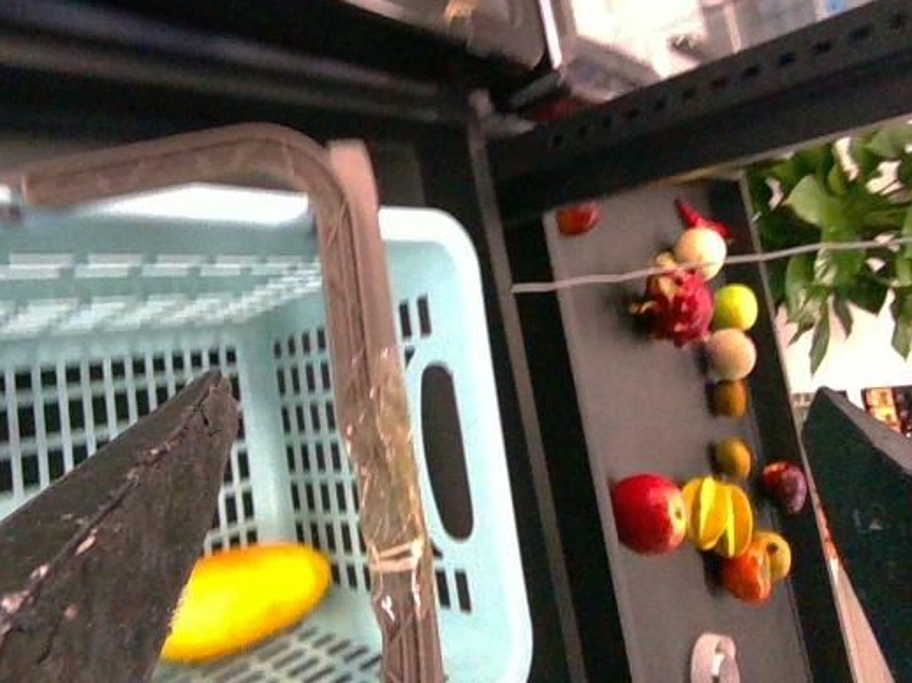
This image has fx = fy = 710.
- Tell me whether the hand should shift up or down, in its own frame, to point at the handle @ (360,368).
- The gripper should go down.
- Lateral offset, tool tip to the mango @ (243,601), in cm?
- Maybe 13.3 cm left.
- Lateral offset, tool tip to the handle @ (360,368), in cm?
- Maybe 3.4 cm left.
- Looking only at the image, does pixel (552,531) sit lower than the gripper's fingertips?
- Yes.
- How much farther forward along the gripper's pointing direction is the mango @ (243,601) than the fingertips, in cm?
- About 19.0 cm, forward only.
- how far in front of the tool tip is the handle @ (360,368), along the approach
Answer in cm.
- Roughly 8.1 cm.
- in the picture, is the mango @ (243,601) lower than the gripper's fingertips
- Yes.
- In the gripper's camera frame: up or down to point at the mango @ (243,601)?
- Go down.
